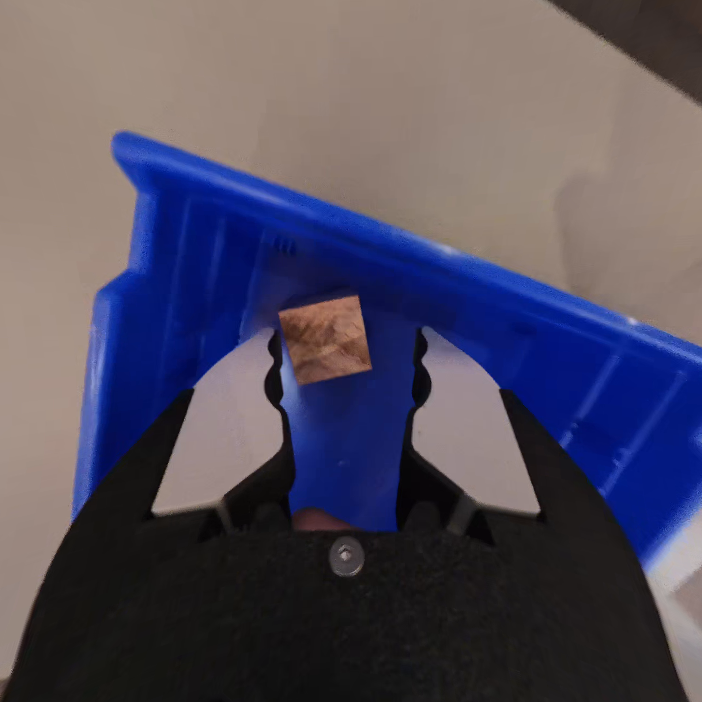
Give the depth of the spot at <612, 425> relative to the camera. 0.143 meters
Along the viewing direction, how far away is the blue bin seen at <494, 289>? 0.088 meters
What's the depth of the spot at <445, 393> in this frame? 0.089 meters
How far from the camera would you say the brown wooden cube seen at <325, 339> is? 0.143 meters
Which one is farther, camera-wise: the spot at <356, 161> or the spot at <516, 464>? The spot at <356, 161>
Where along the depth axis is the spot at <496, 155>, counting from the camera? 0.163 meters
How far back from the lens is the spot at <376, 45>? 0.144 meters
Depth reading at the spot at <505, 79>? 0.153 meters
